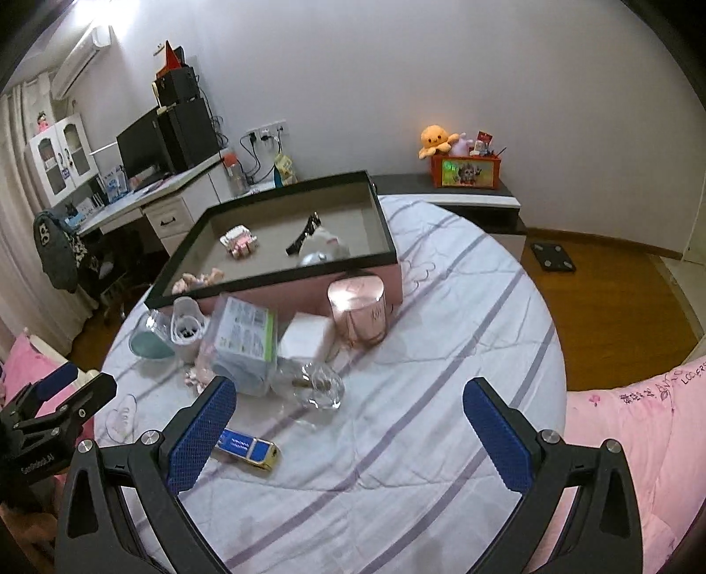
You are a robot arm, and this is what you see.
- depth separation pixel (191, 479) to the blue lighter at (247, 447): 104 millimetres
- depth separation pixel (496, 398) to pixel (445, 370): 115 millimetres
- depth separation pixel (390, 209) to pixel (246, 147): 908 millimetres
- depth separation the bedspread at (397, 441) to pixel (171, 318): 88 millimetres
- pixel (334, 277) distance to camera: 237 millimetres
